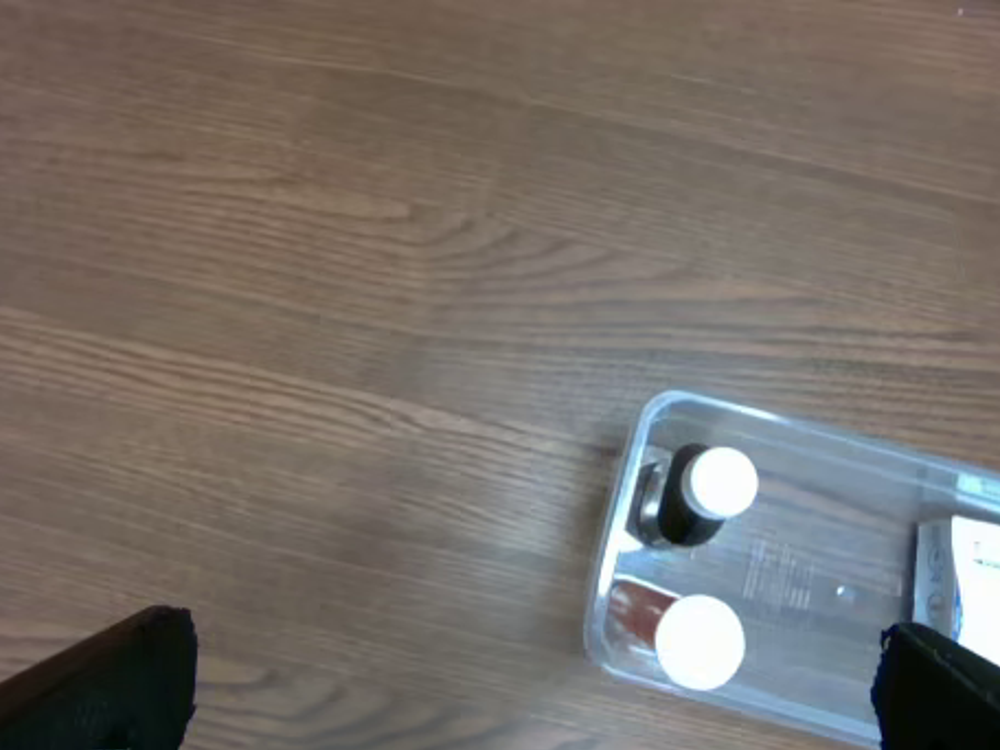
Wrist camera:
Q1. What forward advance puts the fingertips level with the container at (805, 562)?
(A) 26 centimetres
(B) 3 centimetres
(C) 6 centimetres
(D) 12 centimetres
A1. A

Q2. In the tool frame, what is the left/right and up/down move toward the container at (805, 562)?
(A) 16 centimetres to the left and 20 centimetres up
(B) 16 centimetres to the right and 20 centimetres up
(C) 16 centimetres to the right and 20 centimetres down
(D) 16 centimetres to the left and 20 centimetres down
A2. C

